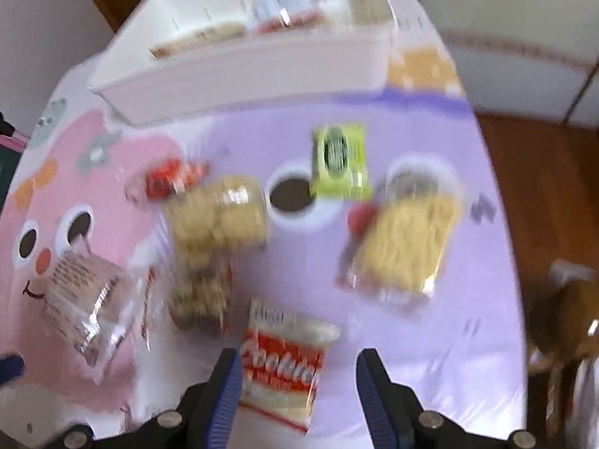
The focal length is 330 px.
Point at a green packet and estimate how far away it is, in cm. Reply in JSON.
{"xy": [340, 172], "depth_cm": 24.8}
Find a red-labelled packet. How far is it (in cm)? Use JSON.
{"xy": [284, 346], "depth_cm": 21.8}
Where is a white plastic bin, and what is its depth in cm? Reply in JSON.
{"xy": [346, 54], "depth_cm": 23.1}
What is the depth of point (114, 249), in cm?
28.6
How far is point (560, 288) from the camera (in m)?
0.33
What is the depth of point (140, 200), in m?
0.30
